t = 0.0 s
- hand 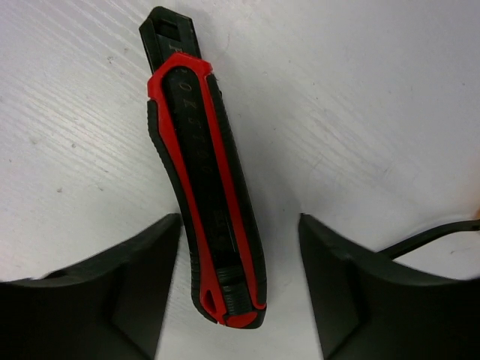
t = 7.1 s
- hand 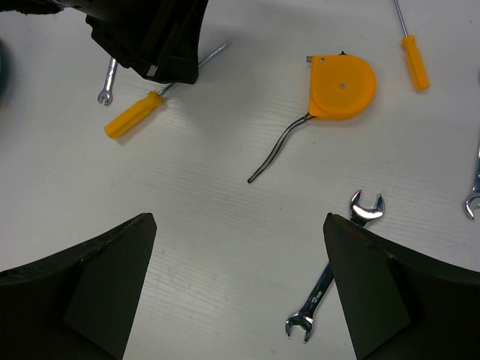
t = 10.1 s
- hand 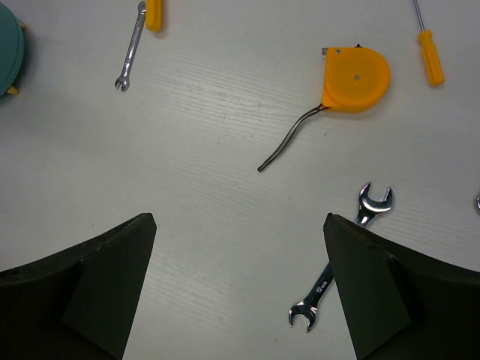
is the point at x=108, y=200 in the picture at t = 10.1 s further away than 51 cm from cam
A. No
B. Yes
A.

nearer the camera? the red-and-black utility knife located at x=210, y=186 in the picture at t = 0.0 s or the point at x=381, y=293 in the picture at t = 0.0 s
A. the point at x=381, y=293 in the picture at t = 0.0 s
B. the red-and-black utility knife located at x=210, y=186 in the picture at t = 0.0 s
A.

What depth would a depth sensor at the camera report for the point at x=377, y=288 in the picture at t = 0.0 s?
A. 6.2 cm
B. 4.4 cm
A.

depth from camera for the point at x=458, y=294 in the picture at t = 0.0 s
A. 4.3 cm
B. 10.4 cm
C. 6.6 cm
A.

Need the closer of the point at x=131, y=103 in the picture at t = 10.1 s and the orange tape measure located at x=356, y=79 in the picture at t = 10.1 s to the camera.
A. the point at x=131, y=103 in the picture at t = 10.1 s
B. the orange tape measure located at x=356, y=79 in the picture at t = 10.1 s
B.

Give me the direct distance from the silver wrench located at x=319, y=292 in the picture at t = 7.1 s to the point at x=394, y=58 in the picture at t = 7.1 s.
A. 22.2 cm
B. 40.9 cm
A.

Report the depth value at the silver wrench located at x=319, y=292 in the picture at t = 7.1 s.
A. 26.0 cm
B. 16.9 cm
A.

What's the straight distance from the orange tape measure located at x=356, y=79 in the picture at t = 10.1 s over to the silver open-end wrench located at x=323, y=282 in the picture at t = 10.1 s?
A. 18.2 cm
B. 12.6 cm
A.

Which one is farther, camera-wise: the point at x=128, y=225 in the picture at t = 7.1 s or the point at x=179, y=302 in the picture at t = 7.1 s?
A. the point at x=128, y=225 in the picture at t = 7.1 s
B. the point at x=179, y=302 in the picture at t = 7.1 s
B.

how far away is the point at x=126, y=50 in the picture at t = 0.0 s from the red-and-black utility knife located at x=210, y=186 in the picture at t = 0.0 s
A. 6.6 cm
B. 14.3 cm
A.

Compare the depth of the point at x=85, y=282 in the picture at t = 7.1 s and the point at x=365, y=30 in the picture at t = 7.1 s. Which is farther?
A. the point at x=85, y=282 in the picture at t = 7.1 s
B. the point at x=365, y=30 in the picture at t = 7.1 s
B.

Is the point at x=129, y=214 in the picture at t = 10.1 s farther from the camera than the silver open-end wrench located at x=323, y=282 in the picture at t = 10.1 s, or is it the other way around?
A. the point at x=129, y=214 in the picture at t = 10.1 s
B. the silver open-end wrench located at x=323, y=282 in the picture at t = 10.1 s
A.

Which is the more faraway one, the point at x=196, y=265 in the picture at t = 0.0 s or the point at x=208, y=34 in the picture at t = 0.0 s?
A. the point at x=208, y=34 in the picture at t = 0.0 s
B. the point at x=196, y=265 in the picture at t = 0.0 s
B.

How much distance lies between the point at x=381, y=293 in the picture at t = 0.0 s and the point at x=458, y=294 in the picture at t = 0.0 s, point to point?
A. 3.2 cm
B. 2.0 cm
B.

